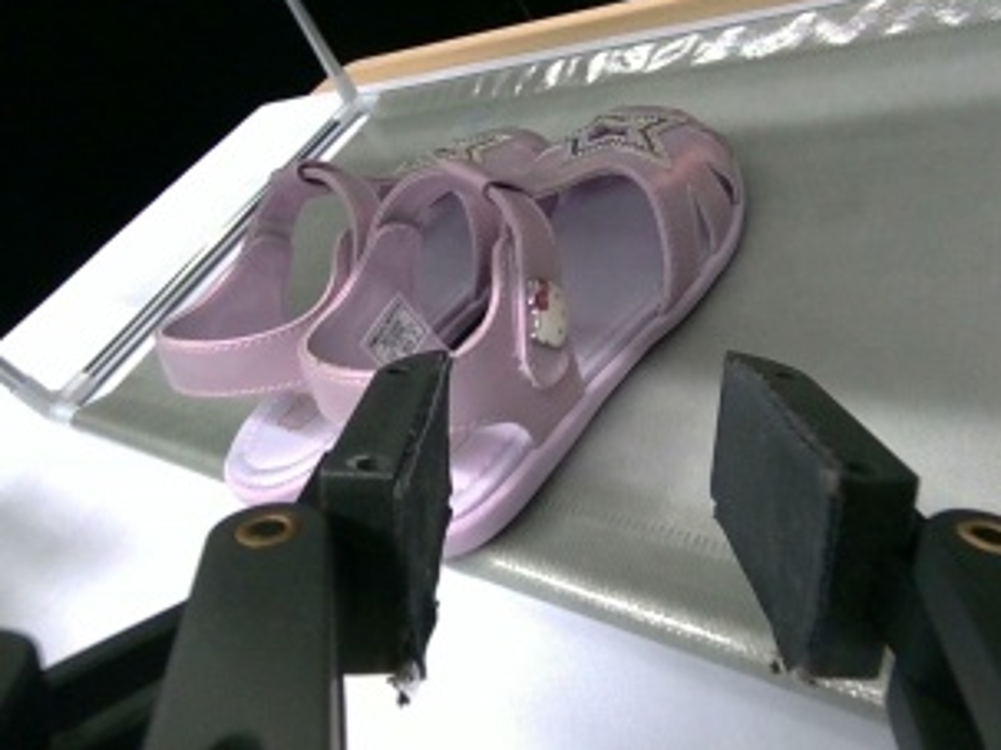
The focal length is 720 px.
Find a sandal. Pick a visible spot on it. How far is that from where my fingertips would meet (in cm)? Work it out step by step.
Where the fingertips would meet: at (571, 395), depth ≈ 11.2 cm
Sandal: at (609, 259), depth ≈ 24.7 cm
Forward = object depth - fingertip depth = 24.7 - 11.2 = 13.5 cm
Right of the fingertips ≈ 2.4 cm
Down from the fingertips ≈ -3.9 cm
Distance = sqrt(forward^2 + right^2 + down^2) = sqrt(13.5^2 + 2.4^2 + (-3.9)^2) = 14.3 cm
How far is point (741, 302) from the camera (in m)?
0.211
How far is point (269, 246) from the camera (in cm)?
23.3
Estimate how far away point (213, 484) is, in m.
0.267
